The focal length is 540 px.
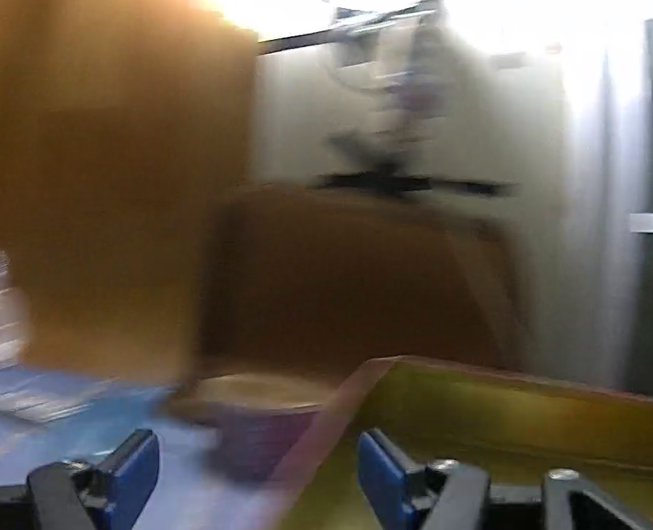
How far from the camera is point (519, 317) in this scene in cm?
48.3

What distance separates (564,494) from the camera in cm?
7.7

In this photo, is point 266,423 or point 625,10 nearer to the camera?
point 266,423

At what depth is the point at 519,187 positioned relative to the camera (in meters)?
0.545

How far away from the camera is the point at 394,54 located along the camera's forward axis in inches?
21.14

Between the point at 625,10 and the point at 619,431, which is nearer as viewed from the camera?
the point at 619,431

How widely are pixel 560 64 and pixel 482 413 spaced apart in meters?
0.418

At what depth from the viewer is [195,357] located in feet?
1.738

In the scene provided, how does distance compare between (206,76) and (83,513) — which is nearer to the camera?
(83,513)

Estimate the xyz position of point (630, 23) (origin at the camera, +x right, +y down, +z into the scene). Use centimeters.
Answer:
(36.9, -29.4, 52.6)

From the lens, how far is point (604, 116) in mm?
541

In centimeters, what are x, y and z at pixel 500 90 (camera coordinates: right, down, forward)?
(18.9, -18.9, 54.2)

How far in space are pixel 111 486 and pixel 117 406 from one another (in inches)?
14.81

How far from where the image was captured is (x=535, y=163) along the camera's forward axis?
1.791 ft

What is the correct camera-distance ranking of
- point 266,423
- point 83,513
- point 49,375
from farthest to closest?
point 49,375 → point 266,423 → point 83,513

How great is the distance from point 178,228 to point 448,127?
299mm

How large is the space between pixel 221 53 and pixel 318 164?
15.9 cm

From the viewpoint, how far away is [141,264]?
1.789 feet

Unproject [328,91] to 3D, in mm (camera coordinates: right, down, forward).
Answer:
(5, -180, 542)

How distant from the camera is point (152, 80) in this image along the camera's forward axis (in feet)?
1.767

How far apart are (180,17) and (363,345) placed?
0.398 m

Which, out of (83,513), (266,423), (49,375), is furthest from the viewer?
(49,375)

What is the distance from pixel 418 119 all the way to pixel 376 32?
10.5 centimetres
